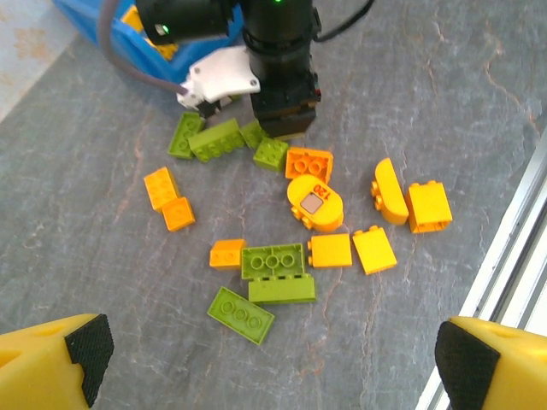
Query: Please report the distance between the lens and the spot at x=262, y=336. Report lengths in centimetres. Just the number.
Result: 32.4
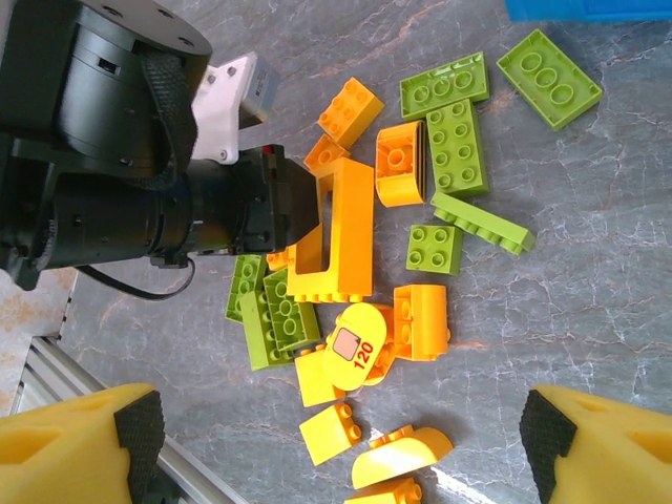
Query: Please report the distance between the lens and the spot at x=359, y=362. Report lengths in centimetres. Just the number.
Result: 28.0
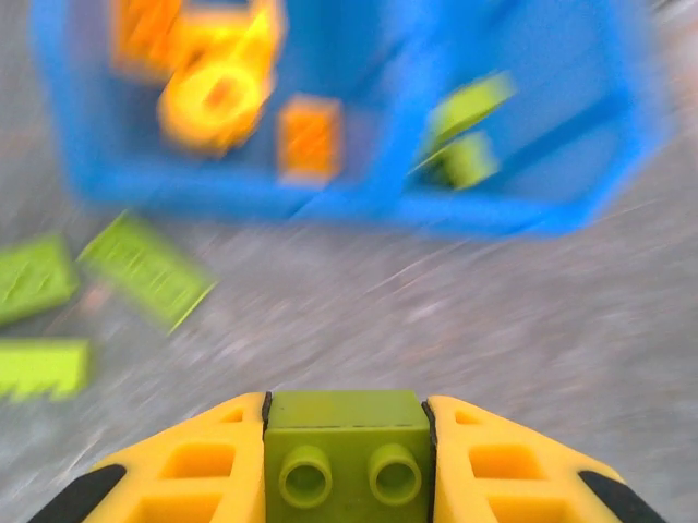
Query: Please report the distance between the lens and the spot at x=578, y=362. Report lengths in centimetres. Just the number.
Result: 33.6
